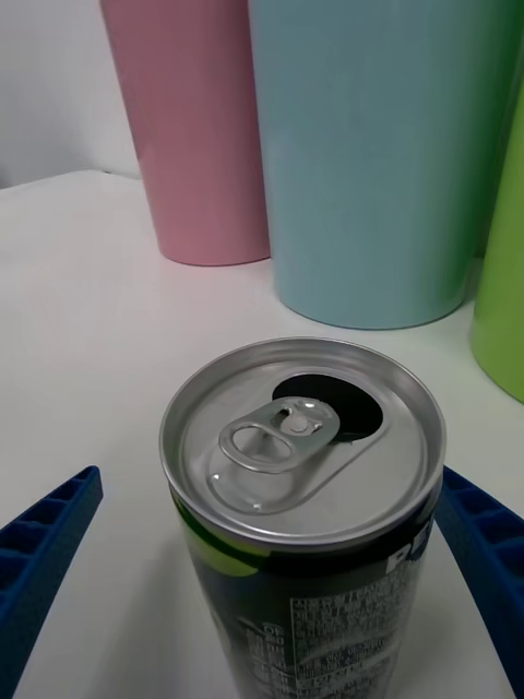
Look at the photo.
<question>Looking at this photo, what's the depth of the can seen at (305,512)?</question>
<answer>68 mm</answer>
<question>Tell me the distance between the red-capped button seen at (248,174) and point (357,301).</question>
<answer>not visible</answer>
